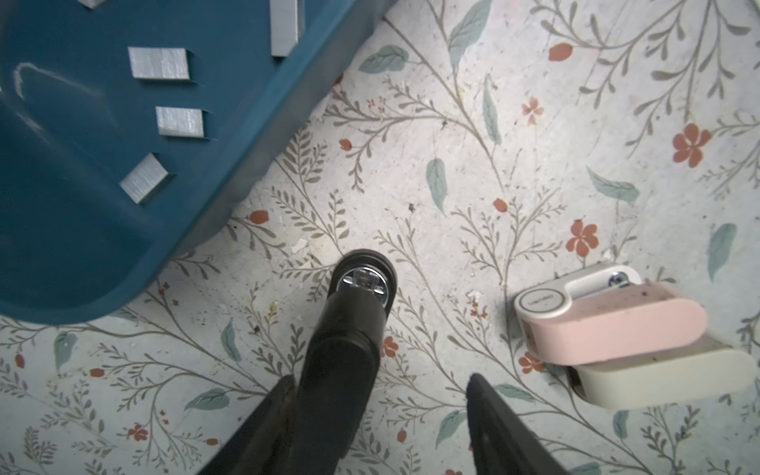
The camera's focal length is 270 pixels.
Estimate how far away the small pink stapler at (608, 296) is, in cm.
12.7
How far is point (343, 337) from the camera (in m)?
0.09
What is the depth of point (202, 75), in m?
0.13
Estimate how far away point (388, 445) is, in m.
0.18
